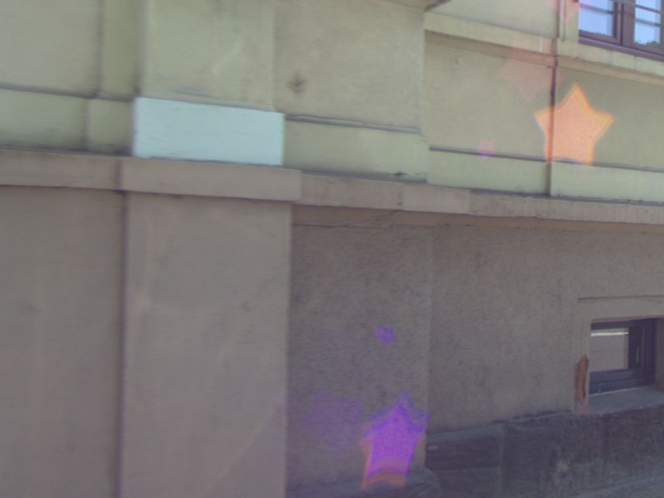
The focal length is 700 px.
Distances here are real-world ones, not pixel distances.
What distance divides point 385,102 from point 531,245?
126 centimetres

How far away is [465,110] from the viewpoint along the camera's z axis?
342 cm

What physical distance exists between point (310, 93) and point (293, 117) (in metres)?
0.14

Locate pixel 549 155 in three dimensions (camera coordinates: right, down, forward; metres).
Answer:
(1.17, -0.48, 3.62)

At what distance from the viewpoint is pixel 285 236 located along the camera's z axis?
2549 millimetres

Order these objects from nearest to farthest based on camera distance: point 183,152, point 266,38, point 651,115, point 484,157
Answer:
point 183,152
point 266,38
point 484,157
point 651,115

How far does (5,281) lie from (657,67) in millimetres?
3396

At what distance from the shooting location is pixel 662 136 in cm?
393

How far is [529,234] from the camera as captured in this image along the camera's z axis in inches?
139

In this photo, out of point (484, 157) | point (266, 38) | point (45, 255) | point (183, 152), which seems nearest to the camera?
point (45, 255)

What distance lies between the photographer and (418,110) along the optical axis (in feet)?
9.29

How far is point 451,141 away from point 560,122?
69 centimetres

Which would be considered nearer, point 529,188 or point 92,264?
point 92,264

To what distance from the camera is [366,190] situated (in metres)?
2.57

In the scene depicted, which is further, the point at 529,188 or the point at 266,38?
the point at 529,188

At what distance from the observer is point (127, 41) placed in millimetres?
2338

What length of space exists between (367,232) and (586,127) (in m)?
1.74

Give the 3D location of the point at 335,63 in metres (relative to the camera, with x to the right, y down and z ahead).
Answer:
(0.02, -0.68, 2.69)

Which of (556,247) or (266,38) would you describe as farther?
(556,247)

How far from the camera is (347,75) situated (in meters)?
2.70

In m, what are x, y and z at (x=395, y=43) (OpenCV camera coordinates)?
(0.26, -0.79, 2.77)

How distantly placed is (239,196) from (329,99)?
0.58 meters

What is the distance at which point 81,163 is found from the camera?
214 centimetres
